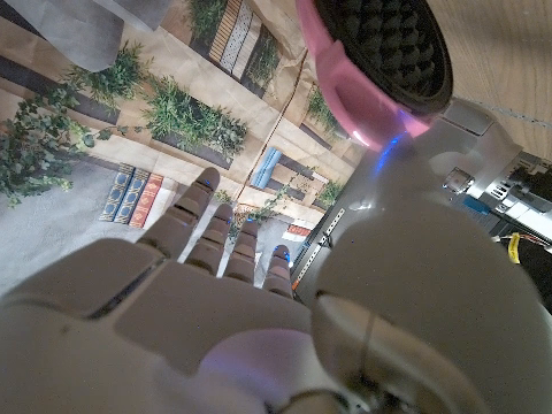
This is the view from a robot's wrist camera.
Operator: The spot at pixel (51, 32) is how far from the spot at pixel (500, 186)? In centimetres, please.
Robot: about 64.2 cm
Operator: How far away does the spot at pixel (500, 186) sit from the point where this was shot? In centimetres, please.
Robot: about 27.9 cm
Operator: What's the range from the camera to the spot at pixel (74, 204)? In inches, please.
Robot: about 20.5 in
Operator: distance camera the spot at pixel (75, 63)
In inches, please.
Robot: about 16.4 in
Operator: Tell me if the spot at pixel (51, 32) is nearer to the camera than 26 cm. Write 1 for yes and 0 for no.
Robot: 0
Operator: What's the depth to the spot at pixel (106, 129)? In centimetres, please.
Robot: about 48.0 cm
